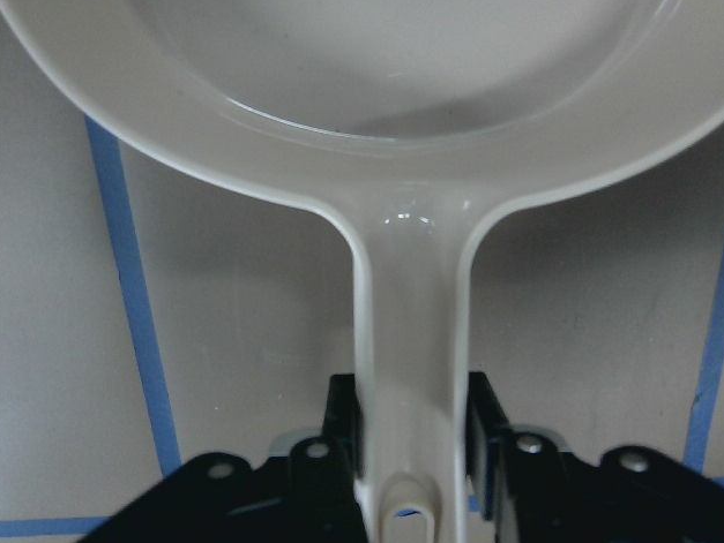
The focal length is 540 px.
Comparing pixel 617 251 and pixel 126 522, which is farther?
pixel 617 251

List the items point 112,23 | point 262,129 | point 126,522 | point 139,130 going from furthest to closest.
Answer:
point 262,129, point 112,23, point 139,130, point 126,522

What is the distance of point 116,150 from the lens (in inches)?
7.72

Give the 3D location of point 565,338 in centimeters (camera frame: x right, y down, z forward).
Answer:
(8.5, 2.8, 22.5)

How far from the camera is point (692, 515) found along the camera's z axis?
8.8 centimetres

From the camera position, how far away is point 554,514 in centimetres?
8.1

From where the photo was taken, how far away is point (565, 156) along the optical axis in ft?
0.502

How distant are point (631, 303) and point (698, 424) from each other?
0.239 ft

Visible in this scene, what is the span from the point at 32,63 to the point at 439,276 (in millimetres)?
157

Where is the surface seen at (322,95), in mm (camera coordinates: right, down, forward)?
(-14, -61, 186)

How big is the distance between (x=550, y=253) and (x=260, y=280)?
115 millimetres

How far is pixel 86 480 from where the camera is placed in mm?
245

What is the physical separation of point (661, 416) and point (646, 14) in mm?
168

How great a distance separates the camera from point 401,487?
148mm

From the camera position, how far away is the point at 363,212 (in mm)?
143

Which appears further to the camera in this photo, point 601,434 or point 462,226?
point 601,434

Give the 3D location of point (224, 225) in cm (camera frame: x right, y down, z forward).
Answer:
(-5.2, -1.8, 20.6)

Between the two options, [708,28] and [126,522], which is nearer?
[126,522]

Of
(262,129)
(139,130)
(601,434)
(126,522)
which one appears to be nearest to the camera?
(126,522)

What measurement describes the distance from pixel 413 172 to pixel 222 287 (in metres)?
0.097

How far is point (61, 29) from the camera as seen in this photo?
5.34 inches

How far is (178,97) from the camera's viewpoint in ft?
0.536

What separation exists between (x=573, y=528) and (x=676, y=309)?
0.176 meters
